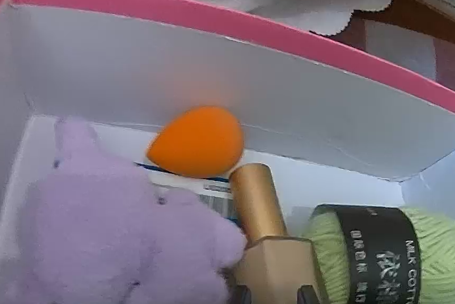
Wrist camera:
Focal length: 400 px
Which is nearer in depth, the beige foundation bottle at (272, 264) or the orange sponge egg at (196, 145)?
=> The beige foundation bottle is the nearer one.
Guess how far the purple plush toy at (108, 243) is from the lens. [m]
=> Approximately 0.154 meters.
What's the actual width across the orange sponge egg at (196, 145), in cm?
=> Best guess: 5.0 centimeters.
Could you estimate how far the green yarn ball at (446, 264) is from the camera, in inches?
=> I'd say 7.4 inches.
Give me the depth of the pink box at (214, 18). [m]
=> Its depth is about 0.154 meters.
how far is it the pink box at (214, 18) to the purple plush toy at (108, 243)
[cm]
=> roughly 10.4 centimeters
